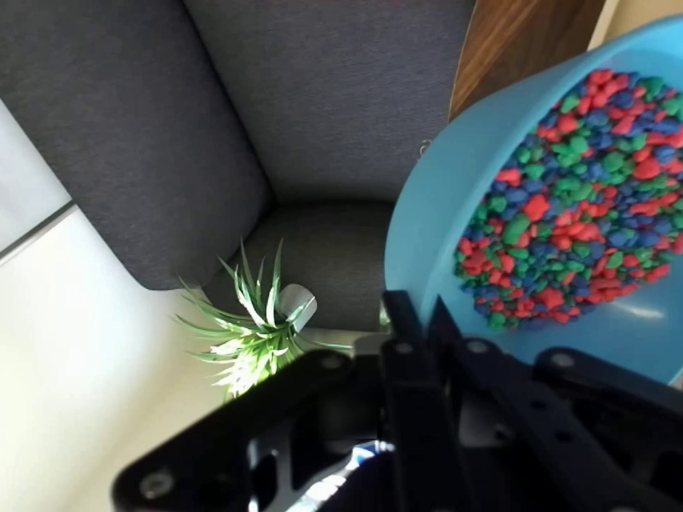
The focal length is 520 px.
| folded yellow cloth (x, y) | no folded yellow cloth visible |
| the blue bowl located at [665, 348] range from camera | 223 mm |
